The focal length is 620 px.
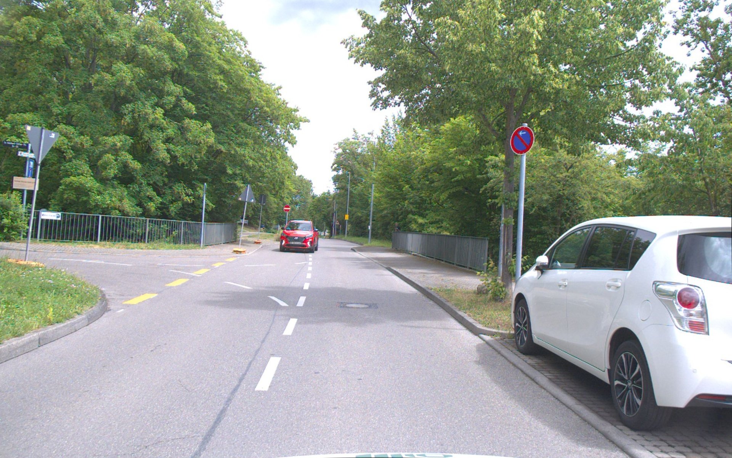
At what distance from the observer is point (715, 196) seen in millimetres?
12762

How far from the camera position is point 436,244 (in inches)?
1100

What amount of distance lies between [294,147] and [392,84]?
2544 centimetres

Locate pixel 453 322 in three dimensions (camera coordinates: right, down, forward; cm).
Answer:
(132, 151, 1000)

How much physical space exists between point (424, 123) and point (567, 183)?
5.78 meters

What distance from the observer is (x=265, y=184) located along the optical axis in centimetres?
3399

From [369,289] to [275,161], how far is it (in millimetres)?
21006

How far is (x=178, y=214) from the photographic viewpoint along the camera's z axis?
31.6 m

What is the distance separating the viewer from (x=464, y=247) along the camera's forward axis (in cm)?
2296

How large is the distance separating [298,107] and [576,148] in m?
24.9

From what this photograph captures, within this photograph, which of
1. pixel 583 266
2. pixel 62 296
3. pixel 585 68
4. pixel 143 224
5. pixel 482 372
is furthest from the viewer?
pixel 143 224

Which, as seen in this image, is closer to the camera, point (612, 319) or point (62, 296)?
point (612, 319)

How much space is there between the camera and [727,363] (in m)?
4.16

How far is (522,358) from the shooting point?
7.17 m

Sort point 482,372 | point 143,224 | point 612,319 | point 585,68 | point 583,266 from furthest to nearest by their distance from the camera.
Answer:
point 143,224 → point 585,68 → point 482,372 → point 583,266 → point 612,319

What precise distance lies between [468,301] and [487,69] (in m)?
4.30

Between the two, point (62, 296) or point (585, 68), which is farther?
point (585, 68)

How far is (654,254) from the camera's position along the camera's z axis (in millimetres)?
4760

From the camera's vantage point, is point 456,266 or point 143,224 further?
point 143,224

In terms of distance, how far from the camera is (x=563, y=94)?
1009cm

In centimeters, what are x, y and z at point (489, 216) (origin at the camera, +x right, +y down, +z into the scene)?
(465, -34, 2435)

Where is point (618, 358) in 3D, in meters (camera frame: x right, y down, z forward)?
(2.08, 1.07, 5.20)

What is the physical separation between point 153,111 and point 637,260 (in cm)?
2481
